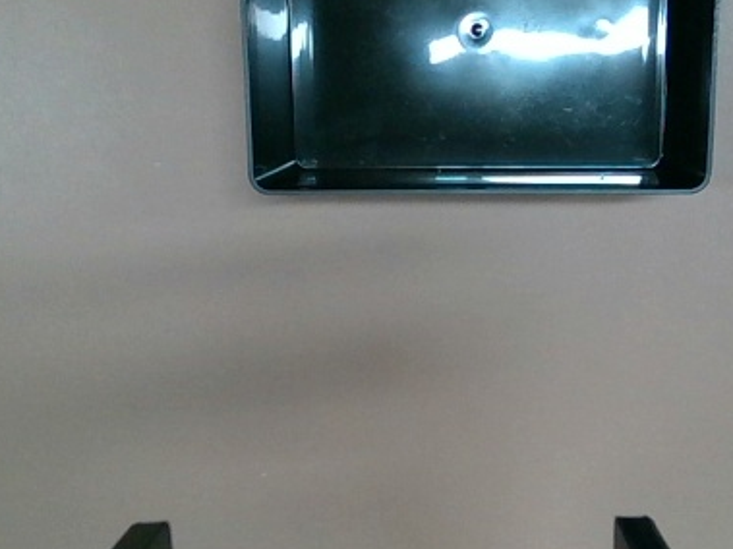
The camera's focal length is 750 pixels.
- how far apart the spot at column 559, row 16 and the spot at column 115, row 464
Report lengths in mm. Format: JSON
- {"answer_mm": 559}
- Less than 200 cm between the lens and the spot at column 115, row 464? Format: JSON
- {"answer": true}
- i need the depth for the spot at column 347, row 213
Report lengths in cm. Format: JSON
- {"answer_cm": 63.5}
